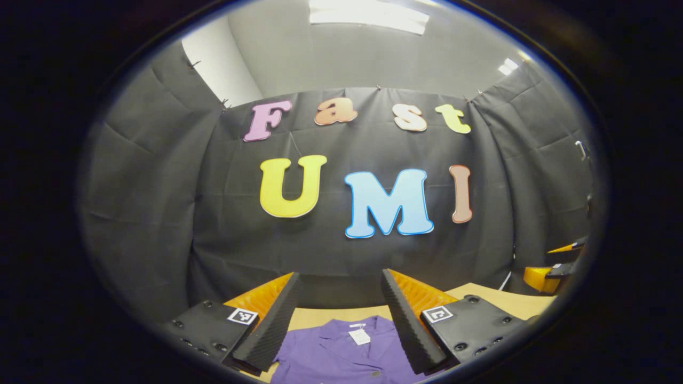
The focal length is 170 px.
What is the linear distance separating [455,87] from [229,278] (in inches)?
146.51

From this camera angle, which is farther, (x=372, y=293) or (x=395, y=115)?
(x=395, y=115)

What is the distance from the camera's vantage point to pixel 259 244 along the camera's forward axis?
0.712m

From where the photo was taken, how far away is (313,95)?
3.687 ft

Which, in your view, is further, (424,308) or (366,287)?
(366,287)

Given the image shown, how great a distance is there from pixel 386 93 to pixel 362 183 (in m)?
0.924

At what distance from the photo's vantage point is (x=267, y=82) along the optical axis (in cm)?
240.5

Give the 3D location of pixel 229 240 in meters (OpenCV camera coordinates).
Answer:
(-0.582, 0.268, 0.724)

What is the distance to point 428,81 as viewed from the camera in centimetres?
186.9

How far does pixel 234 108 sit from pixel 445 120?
5.826 ft

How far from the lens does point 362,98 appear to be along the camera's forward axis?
1056mm

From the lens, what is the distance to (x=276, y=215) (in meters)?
0.758

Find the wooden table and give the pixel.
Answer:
[513, 302]

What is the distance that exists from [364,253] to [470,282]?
67.4 cm

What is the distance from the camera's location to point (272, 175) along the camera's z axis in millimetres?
847

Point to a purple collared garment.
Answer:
(342,354)

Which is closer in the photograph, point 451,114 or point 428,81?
point 451,114

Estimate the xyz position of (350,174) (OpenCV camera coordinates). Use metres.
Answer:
(0.046, -0.113, 0.807)

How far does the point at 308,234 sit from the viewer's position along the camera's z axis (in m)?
0.717
